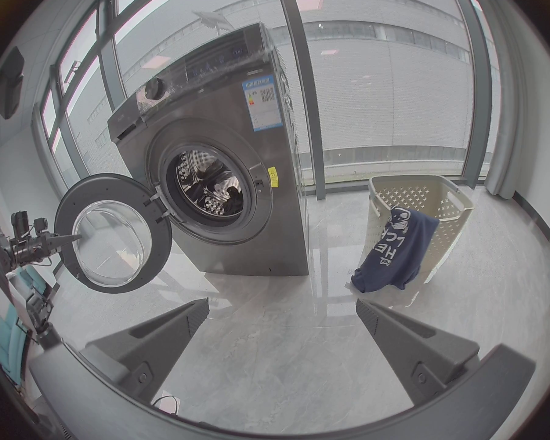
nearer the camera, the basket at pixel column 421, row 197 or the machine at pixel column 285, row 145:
the machine
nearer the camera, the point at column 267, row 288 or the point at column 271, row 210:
the point at column 271, row 210
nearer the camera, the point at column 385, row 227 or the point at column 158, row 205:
the point at column 385, row 227
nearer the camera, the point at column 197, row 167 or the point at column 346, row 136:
the point at column 197, row 167
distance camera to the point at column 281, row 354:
45.2 cm
